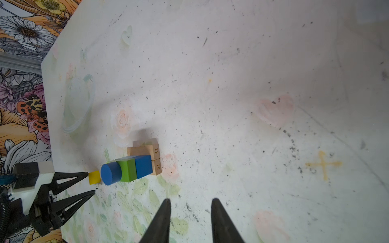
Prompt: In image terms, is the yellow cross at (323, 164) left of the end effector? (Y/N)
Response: N

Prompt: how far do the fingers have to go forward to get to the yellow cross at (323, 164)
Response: 1.6 inches

